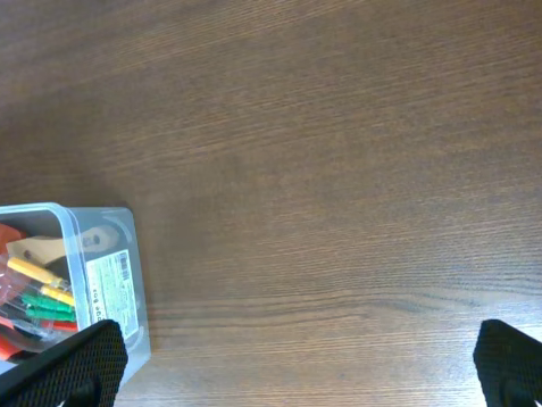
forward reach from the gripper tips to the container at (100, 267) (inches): 7.4
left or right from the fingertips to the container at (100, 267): left
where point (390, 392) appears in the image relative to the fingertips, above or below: below
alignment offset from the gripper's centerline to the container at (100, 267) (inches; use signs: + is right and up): [-6.6, -4.2]
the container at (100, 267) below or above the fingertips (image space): above
